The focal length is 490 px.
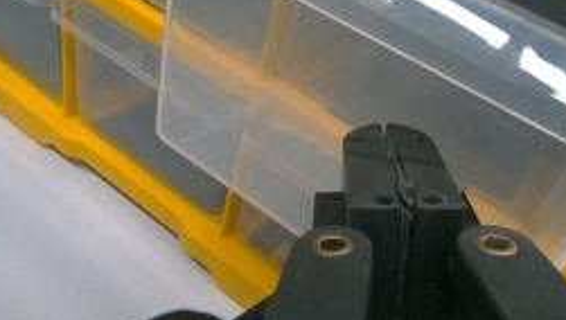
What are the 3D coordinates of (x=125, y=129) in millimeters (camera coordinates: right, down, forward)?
(-84, -17, 275)

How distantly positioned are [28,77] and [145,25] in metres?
0.131

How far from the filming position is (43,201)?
11.11 inches

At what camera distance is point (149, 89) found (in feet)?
0.803

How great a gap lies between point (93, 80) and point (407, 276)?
0.233 meters

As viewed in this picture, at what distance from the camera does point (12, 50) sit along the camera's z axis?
31.0cm

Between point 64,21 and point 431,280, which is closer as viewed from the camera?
point 431,280

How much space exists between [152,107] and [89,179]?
3.07 inches

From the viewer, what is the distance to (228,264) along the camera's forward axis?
0.811 ft

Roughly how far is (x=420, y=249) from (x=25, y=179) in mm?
266

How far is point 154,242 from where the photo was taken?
0.276 m

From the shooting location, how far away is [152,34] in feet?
0.724

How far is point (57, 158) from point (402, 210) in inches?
10.69

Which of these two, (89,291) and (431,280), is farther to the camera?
(89,291)

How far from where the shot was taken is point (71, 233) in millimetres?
270

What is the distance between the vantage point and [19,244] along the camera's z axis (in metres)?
0.260

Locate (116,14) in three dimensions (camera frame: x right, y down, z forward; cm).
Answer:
(-7.5, -6.7, 23.0)

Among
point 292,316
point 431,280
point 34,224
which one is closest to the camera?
point 292,316

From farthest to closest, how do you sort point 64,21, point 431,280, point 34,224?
point 34,224 → point 64,21 → point 431,280

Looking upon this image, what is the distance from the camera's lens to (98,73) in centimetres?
26.6

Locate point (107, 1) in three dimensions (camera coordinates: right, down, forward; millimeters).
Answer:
(-79, -73, 230)
